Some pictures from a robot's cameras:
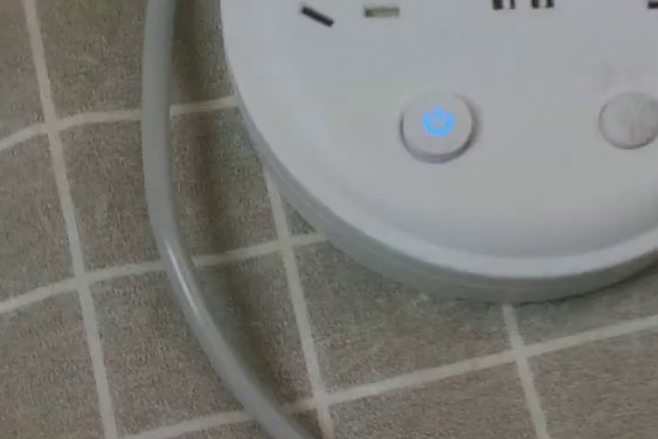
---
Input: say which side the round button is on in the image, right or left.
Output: Right
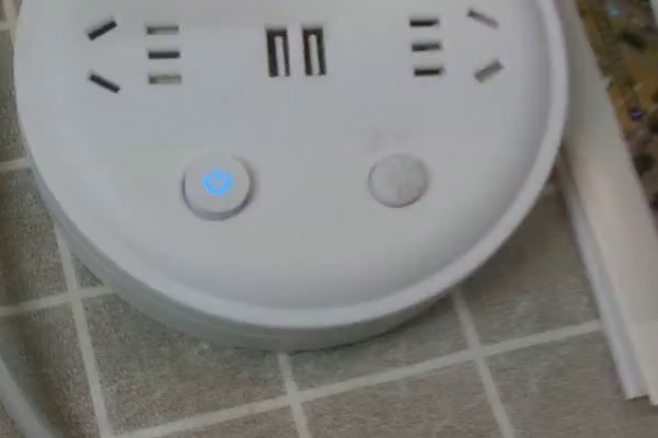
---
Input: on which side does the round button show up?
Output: Left
